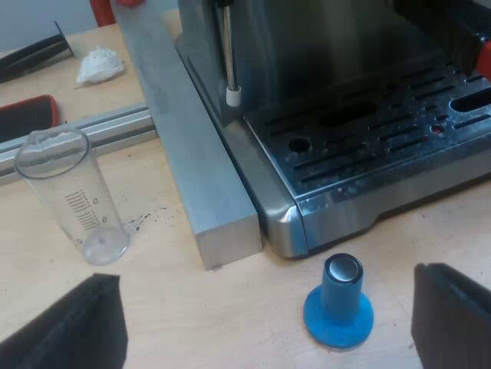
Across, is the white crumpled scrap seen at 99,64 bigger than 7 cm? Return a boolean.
False
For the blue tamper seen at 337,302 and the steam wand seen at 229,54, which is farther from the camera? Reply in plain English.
Comparing how far the blue tamper seen at 337,302 and the steam wand seen at 229,54 are from the camera, the farther is the steam wand.
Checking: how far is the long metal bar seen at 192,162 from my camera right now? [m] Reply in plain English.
The camera is separated from the long metal bar seen at 192,162 by 0.396 m.
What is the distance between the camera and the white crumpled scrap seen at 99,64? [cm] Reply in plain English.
The white crumpled scrap seen at 99,64 lies at roughly 55.8 cm from the camera.
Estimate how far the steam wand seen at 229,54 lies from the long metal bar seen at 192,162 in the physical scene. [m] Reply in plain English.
The long metal bar seen at 192,162 and the steam wand seen at 229,54 sit about 0.094 m from each other.
